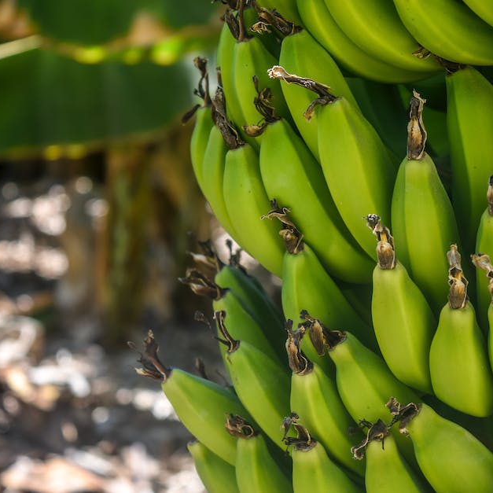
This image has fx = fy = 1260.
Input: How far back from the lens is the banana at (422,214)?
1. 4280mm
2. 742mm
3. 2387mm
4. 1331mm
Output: 2
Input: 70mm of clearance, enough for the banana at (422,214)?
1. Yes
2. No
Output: 1
